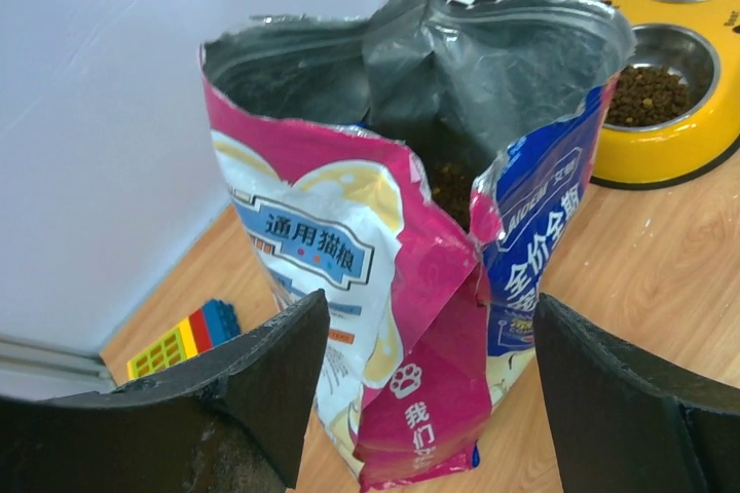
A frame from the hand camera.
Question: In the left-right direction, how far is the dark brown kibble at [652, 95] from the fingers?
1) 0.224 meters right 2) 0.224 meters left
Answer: 1

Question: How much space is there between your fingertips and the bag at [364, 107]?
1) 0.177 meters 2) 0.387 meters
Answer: 1

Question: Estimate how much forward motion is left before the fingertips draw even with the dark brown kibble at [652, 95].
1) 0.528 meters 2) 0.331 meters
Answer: 2

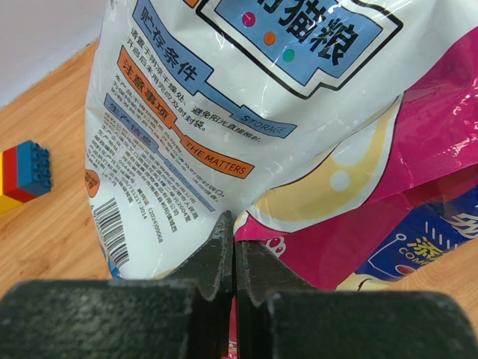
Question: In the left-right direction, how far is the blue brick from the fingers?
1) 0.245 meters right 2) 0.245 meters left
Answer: 2

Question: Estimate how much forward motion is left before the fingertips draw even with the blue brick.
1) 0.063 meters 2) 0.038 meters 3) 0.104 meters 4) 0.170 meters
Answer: 4

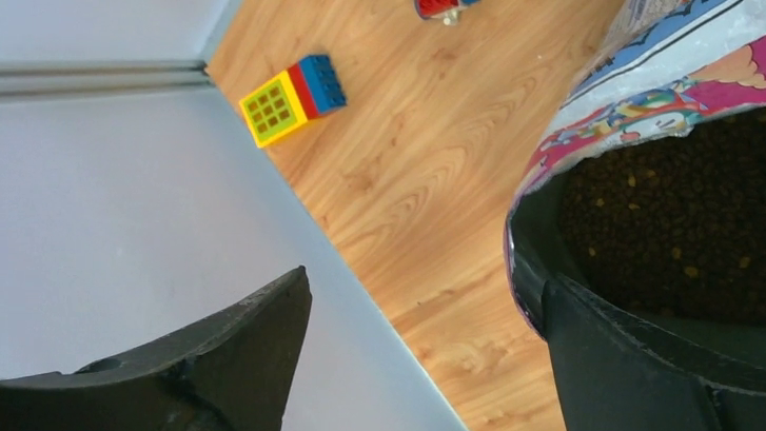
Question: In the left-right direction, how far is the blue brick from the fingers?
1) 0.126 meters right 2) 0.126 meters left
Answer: 2

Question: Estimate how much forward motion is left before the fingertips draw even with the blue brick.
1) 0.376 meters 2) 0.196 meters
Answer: 1

